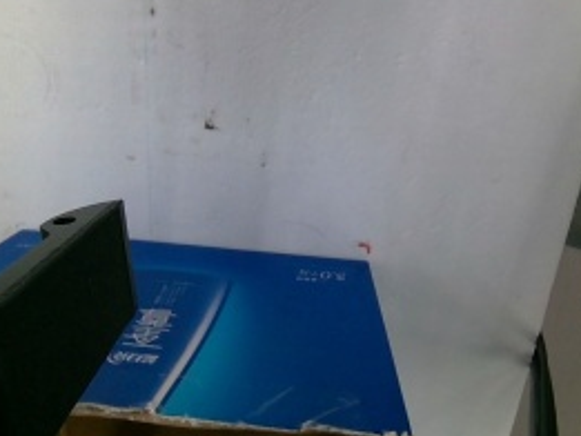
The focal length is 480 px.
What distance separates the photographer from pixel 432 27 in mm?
292

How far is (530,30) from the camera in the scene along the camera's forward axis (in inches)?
11.44

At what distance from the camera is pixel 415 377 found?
0.383 metres

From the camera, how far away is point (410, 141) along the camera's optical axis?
317mm

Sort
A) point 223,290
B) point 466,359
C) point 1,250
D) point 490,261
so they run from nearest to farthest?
1. point 223,290
2. point 1,250
3. point 490,261
4. point 466,359

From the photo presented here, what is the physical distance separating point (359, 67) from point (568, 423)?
4.228 feet

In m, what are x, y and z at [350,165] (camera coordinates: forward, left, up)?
(0.324, -0.041, 0.035)

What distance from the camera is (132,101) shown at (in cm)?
31.3

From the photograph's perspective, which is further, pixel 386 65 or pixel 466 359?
pixel 466 359

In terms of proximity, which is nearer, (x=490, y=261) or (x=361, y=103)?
(x=361, y=103)

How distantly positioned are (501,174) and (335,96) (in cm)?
12.7

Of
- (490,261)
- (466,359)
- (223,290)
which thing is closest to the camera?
(223,290)

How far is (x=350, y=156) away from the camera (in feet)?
1.056

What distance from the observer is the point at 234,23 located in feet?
0.968

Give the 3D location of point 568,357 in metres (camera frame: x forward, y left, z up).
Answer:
(1.133, -0.673, -0.337)

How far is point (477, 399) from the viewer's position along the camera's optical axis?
390 mm

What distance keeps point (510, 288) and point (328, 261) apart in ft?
0.460

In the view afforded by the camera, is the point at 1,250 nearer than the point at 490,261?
Yes

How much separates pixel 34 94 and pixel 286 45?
0.163 meters

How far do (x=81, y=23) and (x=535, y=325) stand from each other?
0.382 m

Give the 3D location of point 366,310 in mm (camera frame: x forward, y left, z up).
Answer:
(283, -45, -54)

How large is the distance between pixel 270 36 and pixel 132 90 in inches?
3.70

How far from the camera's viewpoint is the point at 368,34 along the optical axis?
295mm
